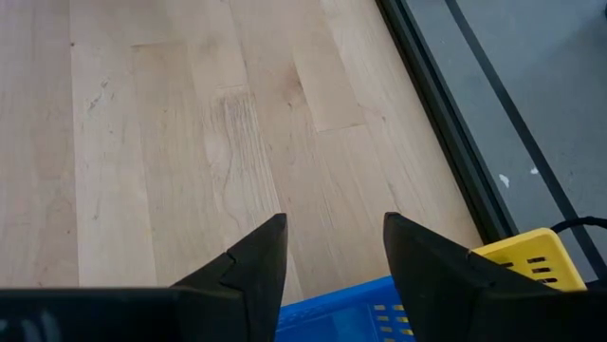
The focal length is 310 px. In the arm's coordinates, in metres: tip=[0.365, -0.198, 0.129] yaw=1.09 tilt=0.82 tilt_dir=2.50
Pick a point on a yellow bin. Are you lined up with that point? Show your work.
Yellow bin: at (532, 253)
Going straight down, the gripper lands at: (290, 273)
Error right in the picture ≈ 0.166 m
Error up in the picture ≈ 0.011 m
Picture right, in the arm's axes = (cos(yaw), sin(yaw)) = (cos(1.09), sin(1.09)) = (0.462, 0.887)
Picture up, in the arm's axes = (-sin(yaw), cos(yaw)) = (-0.887, 0.462)
Move = error right · picture right + error up · picture up = 0.166 · (0.462, 0.887) + 0.011 · (-0.887, 0.462) = (0.067, 0.152) m
Goal = tip + move = (0.365, -0.198) + (0.067, 0.152) = (0.432, -0.046) m
Distance to move = √(0.067² + 0.152²) = 0.166 m
Lined up (within 0.02 m)? 0.166 ≥ 0.02, so no
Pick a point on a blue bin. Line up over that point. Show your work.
Blue bin: at (357, 313)
Going straight down, the gripper lands at: (290, 273)
Error right in the picture ≈ 0.047 m
Error up in the picture ≈ -0.026 m
Picture right, in the arm's axes = (cos(yaw), sin(yaw)) = (cos(1.09), sin(1.09)) = (0.462, 0.887)
Picture up, in the arm's axes = (-sin(yaw), cos(yaw)) = (-0.887, 0.462)
Move = error right · picture right + error up · picture up = 0.047 · (0.462, 0.887) + (-0.026) · (-0.887, 0.462) = (0.045, 0.030) m
Goal = tip + move = (0.365, -0.198) + (0.045, 0.030) = (0.410, -0.168) m
Distance to move = √(0.045² + 0.030²) = 0.054 m
Already lined up (within 0.02 m)? 0.054 ≥ 0.02, so no
